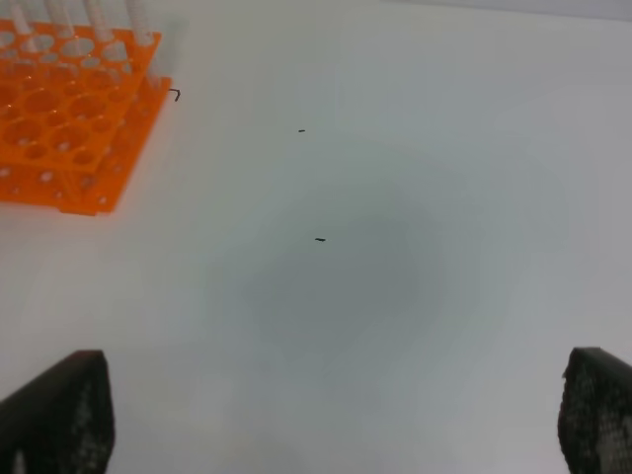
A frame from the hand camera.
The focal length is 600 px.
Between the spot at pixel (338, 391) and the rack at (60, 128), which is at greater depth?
The rack at (60, 128).
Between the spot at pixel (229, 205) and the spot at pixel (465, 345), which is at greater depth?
The spot at pixel (229, 205).
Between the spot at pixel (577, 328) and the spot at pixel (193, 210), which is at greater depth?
The spot at pixel (193, 210).
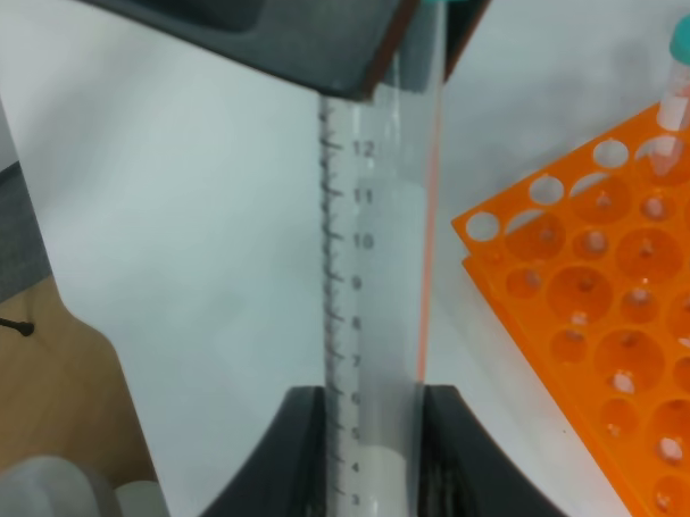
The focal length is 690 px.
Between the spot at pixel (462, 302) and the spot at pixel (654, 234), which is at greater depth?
The spot at pixel (462, 302).
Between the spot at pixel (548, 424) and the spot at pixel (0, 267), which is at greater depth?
The spot at pixel (0, 267).
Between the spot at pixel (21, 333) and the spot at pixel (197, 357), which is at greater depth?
The spot at pixel (21, 333).
